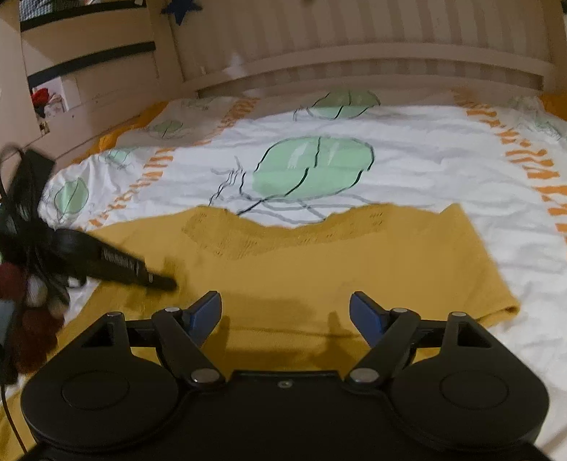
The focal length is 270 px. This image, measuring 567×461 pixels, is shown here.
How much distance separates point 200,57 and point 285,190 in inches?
48.29

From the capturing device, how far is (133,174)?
680mm

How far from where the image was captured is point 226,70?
3.759 ft

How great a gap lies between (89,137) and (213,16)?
2.754ft

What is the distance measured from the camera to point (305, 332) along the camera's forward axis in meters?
0.189

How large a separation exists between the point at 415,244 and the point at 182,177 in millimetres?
519

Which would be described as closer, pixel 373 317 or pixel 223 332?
pixel 373 317

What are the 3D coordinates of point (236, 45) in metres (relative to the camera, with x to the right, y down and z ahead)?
(-0.230, -0.908, 1.083)

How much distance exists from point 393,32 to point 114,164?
1.149 m

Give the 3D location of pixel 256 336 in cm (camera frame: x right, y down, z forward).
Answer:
(-2.1, 8.2, 19.8)

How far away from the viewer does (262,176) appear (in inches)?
19.11

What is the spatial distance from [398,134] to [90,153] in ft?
3.496

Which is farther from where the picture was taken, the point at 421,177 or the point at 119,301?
the point at 421,177

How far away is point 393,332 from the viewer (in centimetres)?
7.6

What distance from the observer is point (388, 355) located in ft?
0.207

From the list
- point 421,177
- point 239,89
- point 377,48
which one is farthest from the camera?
point 239,89

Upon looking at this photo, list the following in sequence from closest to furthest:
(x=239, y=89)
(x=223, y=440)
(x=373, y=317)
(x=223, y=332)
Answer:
1. (x=223, y=440)
2. (x=373, y=317)
3. (x=223, y=332)
4. (x=239, y=89)

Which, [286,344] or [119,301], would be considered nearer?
[286,344]

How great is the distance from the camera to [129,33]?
897 mm

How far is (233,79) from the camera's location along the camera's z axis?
3.827 feet

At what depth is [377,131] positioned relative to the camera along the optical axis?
520 mm

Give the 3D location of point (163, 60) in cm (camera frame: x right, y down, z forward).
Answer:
(-64.6, -91.3, 113.5)

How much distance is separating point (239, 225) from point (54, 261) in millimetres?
238
